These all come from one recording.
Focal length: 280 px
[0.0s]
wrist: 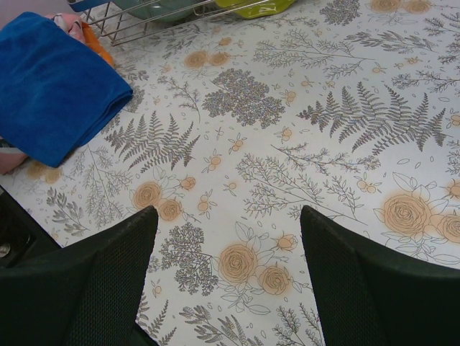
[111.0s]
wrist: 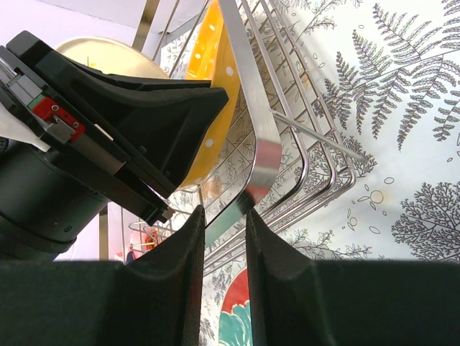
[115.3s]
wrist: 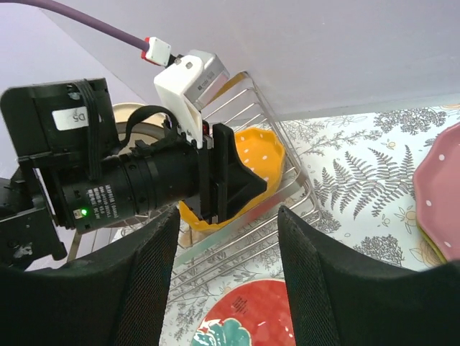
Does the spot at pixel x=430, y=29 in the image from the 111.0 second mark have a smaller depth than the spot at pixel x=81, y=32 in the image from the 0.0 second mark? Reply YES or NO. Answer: YES
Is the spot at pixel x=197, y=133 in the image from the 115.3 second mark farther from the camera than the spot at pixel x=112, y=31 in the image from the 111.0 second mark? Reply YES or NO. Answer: NO
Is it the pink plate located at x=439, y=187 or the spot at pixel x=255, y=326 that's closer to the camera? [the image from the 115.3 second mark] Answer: pink plate located at x=439, y=187
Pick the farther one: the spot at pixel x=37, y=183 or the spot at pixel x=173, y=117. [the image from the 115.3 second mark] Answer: spot at pixel x=173, y=117
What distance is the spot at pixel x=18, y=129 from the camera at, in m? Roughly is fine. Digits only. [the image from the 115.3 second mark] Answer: 0.18
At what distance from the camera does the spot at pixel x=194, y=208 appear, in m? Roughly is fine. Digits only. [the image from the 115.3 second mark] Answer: 0.28
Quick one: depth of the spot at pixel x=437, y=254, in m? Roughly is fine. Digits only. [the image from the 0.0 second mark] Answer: 0.25
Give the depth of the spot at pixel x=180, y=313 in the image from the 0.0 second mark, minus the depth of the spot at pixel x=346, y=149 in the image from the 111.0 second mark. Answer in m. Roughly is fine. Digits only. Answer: 0.08
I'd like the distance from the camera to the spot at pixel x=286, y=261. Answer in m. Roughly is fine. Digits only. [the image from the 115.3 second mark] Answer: 0.12
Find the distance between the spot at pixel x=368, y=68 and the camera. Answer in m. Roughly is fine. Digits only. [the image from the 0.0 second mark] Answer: 0.36
